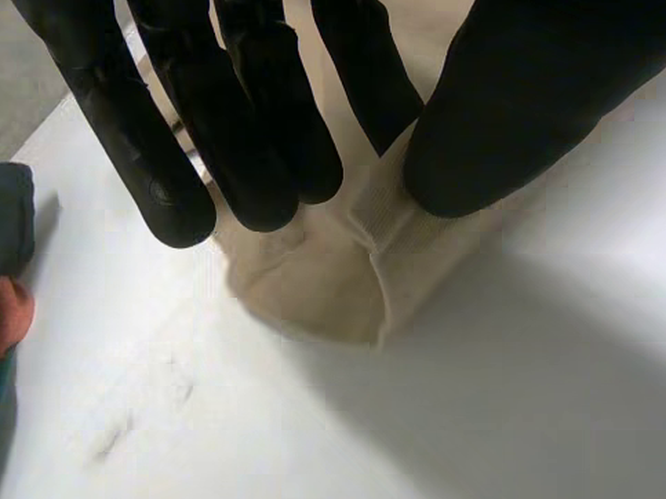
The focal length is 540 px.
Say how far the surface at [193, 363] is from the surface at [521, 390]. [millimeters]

Approximately 151 mm.

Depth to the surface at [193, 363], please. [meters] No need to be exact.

About 0.25 m.

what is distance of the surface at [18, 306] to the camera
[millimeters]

I'd estimate 379 mm.

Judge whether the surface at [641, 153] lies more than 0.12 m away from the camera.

Yes.

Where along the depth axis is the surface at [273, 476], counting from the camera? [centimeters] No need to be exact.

The camera is 19 cm from the surface at [273, 476].

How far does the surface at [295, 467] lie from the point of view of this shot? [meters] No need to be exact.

That's 0.19 m.

